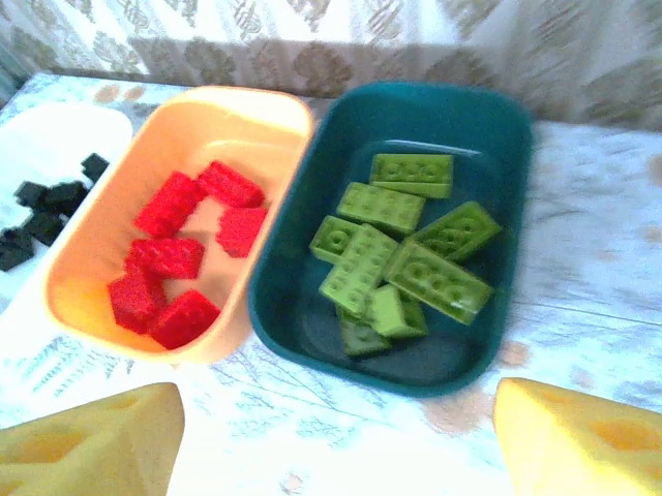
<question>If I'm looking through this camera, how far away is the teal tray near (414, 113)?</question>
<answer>approx. 35 cm</answer>
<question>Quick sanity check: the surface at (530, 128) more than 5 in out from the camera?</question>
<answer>yes</answer>
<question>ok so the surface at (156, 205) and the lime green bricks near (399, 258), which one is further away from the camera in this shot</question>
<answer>the surface at (156, 205)</answer>
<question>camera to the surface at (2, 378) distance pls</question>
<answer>approx. 34 cm</answer>
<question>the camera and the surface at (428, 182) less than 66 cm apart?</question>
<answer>yes</answer>
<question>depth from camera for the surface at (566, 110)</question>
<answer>approx. 38 cm</answer>
